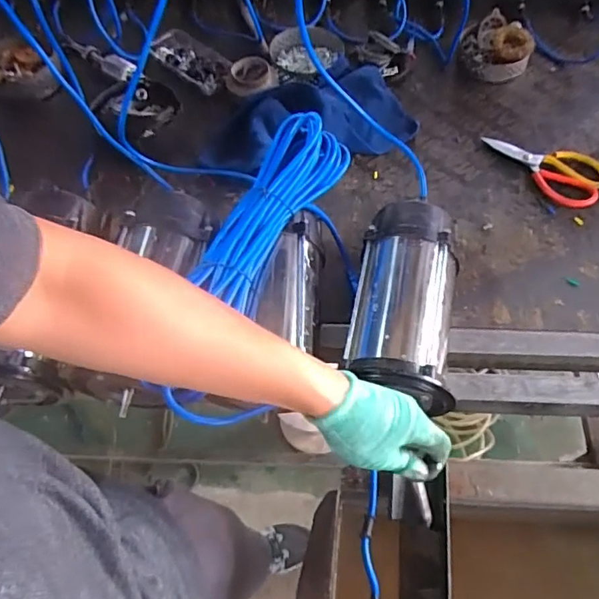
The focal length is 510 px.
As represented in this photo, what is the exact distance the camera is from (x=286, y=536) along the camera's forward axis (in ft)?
4.038

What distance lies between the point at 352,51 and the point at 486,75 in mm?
254

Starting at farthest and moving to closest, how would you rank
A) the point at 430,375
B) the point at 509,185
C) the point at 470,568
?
the point at 509,185 > the point at 470,568 > the point at 430,375

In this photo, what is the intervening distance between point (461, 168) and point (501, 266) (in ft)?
0.648

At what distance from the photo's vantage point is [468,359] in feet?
2.180

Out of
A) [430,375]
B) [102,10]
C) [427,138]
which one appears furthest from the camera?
[102,10]

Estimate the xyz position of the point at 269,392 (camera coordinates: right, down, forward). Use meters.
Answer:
(-0.023, 0.078, 0.425)

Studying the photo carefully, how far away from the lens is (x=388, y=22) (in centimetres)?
101.5

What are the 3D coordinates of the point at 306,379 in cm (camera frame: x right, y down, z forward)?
(0.8, 6.6, 41.4)

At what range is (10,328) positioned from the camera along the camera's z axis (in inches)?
14.56

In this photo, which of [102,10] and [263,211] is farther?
[102,10]

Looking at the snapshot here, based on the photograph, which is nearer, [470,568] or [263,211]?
[263,211]

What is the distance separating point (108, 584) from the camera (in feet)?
1.213

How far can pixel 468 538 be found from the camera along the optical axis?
2.309 feet

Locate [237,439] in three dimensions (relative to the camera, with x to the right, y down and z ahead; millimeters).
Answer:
(-157, 375, 1368)

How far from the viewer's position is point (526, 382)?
23.96 inches

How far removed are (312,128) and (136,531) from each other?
46.4 centimetres

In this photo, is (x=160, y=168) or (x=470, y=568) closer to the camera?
(x=470, y=568)

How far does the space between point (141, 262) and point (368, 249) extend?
1.005 ft

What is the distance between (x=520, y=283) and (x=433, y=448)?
0.334 m

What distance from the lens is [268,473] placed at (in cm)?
134.2

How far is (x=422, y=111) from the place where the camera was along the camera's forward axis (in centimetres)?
86.7

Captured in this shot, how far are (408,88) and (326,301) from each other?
506 millimetres
